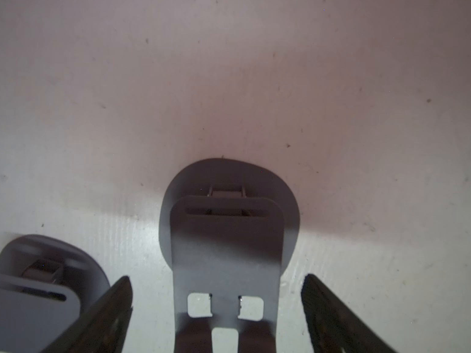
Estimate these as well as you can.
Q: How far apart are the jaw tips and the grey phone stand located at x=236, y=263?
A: 1.5 cm
